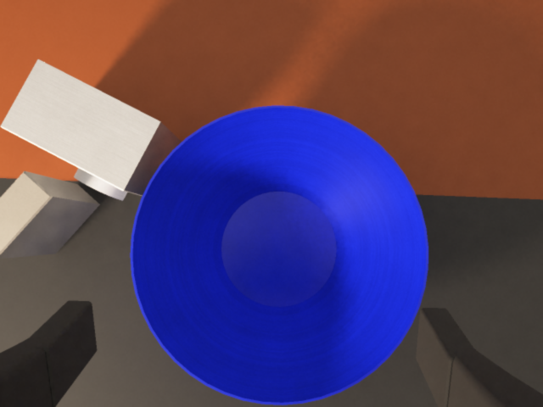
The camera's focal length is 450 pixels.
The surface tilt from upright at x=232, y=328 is 39°.
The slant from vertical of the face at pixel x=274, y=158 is 39°.
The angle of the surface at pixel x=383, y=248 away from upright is 38°.
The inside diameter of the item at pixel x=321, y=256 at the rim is 15 centimeters.
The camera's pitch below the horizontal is 86°.
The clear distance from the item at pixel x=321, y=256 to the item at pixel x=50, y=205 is 4 centimeters.
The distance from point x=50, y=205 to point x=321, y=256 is 15 centimeters.
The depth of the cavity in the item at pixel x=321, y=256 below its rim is 5 centimeters.
